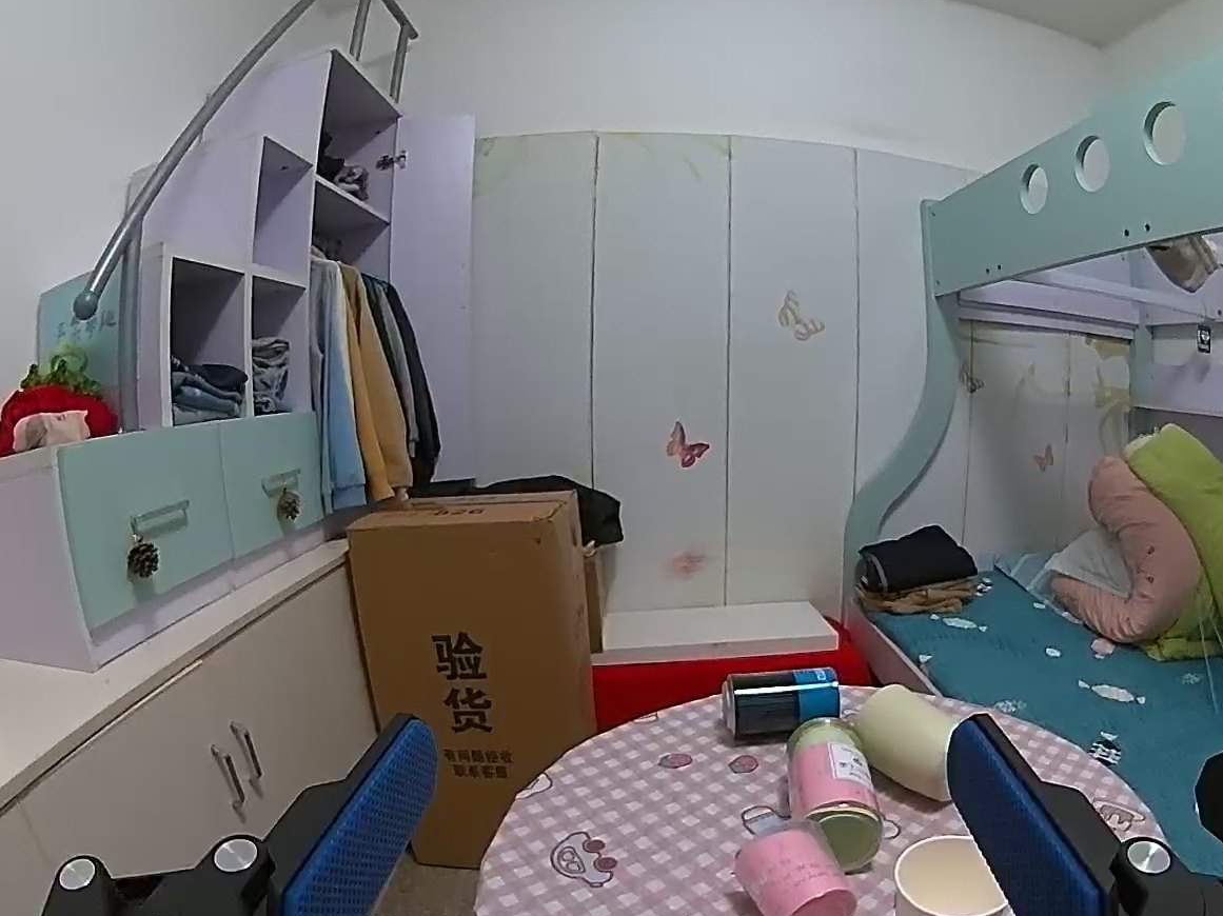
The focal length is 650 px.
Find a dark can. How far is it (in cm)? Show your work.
Pixel: (757, 702)
Edges: (723, 708), (839, 700)
Apparent size = sqrt((839 - 723)^2 + (708 - 700)^2) = 116 px
Actual size: about 11.4 cm
Depth = focal length * actual size / apparent size = 650 * 11.4 / 116 = 63.9 cm
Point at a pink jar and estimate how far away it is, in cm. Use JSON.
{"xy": [787, 869], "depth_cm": 36.5}
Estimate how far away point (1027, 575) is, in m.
1.874
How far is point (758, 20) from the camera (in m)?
1.603
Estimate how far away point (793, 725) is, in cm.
61.2
